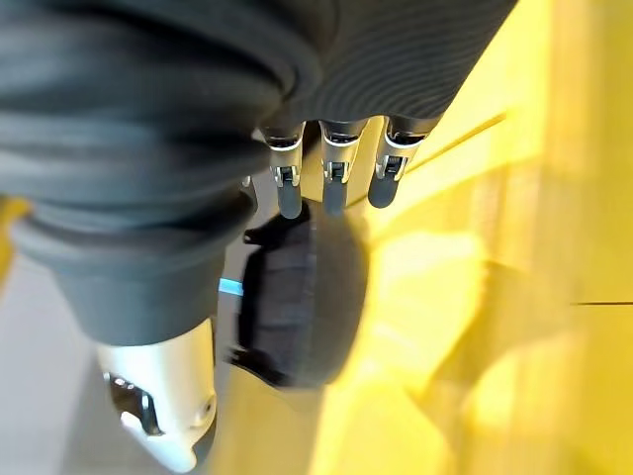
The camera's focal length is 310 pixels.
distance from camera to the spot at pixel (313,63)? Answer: About 2.4 inches
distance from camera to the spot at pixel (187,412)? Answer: About 4.2 inches
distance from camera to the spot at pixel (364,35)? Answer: About 2.5 inches
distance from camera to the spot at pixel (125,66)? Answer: About 1.7 inches
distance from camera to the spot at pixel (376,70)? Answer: About 2.9 inches
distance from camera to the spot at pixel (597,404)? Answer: About 7.2 inches
